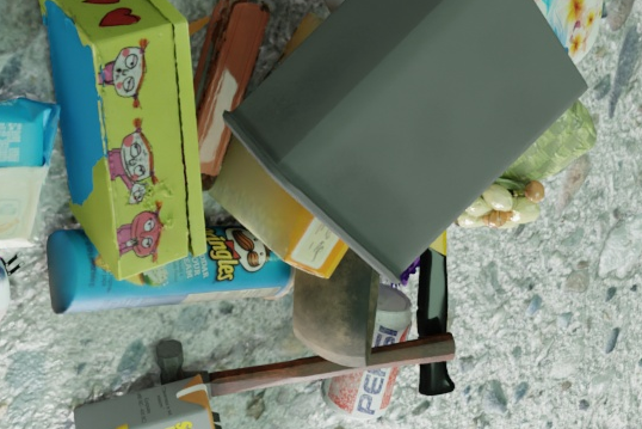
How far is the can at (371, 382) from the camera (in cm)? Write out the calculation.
Opposite edges: (409, 297), (342, 411)
Actual size across the view ≈ 14.4 cm
Apparent size = √((409 - 342)² + (411 - 297)²) = 132 px
Focal length ≈ 1090 px
Depth = focal length × actual size / apparent size = 1090 × 14.4 / 132 = 118.9 cm
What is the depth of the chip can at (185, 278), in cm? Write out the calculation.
Opposite edges: (49, 283), (290, 267)
Actual size across the view ≈ 21.7 cm
Apparent size = √((290 - 49)² + (283 - 267)²) = 242 px
Depth = focal length × actual size / apparent size = 1090 × 21.7 / 242 = 97.7 cm
